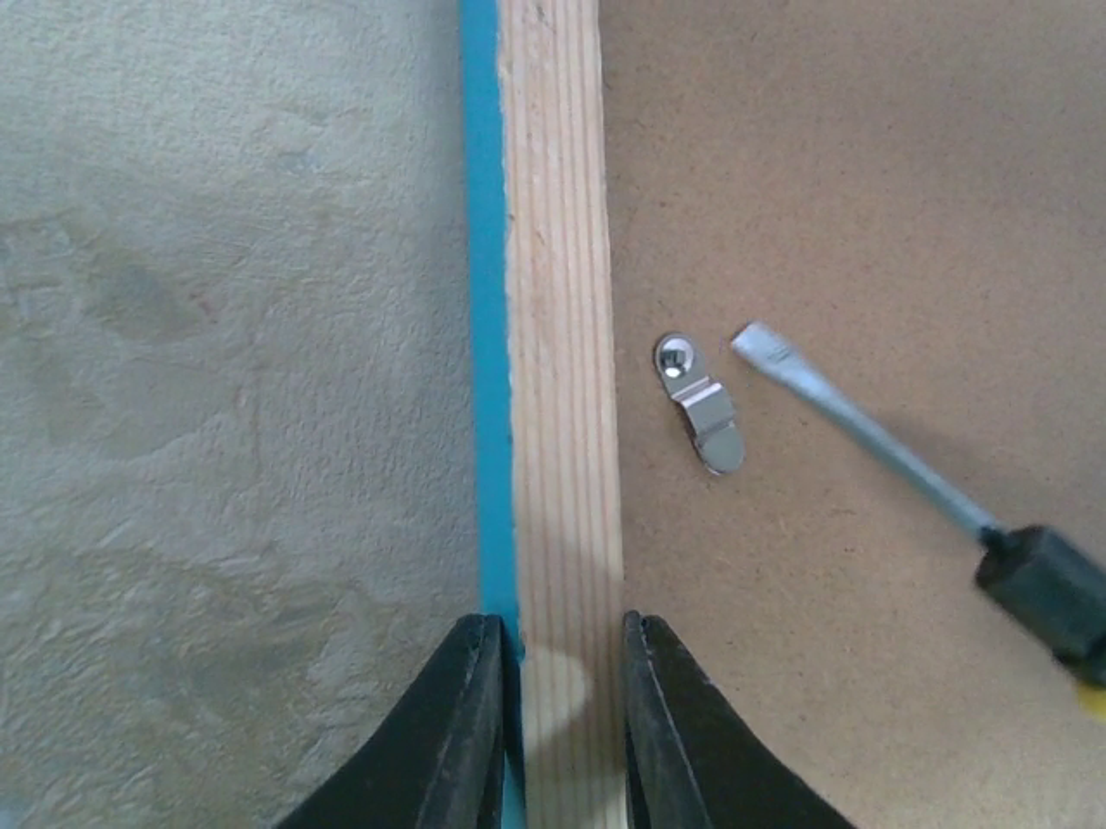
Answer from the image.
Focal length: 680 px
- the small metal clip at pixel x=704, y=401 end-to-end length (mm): 24
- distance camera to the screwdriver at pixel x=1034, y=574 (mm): 87
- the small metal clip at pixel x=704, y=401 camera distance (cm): 10.5
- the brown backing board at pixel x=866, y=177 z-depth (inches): 4.6
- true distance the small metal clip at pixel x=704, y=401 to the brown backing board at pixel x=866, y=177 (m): 0.052
